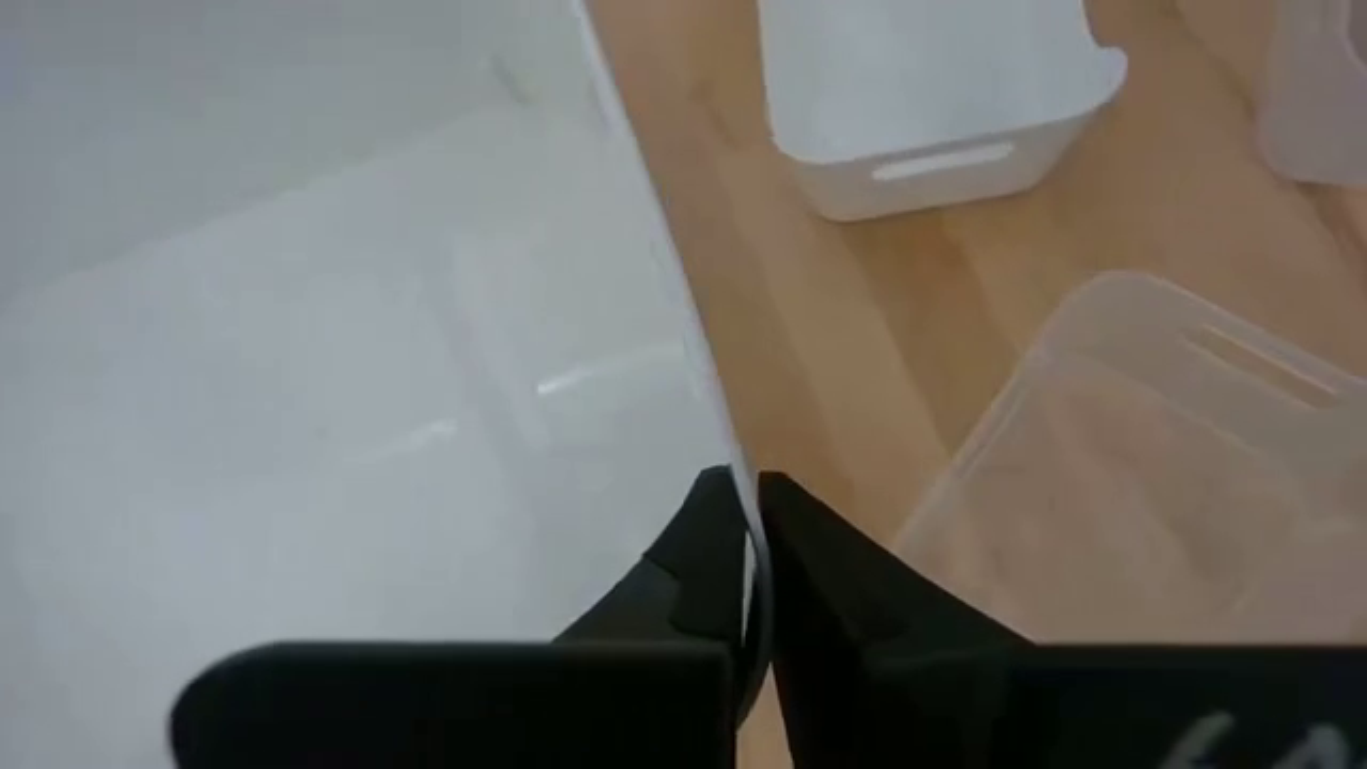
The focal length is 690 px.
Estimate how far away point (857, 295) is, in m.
0.356
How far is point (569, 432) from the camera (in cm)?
21.4
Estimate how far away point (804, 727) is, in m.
0.080
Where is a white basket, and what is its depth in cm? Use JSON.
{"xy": [936, 95], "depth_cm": 36.2}
